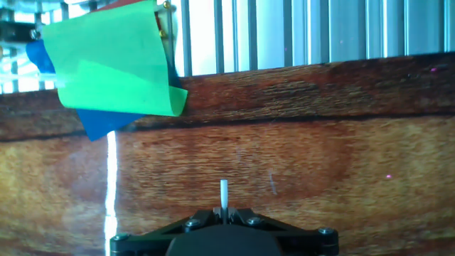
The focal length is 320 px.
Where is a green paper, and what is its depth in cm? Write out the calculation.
Location: (103, 45)
Edge pixels: (57, 85), (165, 56)
Apparent size = sqrt((165 - 57)^2 + (85 - 56)^2) = 112 px
Real size: about 14.1 cm
Distance from the camera = focal length * real size / apparent size = 320 * 14.1 / 112 = 40.3 cm
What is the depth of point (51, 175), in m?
0.427
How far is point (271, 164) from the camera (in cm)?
37.7
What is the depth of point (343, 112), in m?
0.359
